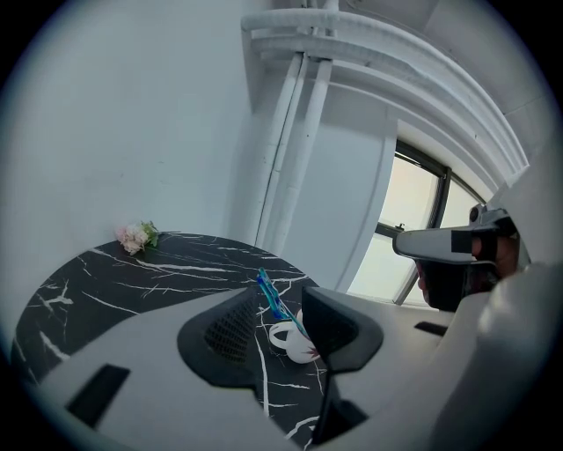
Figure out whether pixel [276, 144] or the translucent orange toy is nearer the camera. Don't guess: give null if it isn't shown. null
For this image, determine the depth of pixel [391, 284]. 129.9 cm.
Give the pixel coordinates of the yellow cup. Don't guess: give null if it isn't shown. null
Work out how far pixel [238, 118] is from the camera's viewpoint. 79.4 cm.
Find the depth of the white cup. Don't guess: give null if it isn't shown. 17.4 cm.
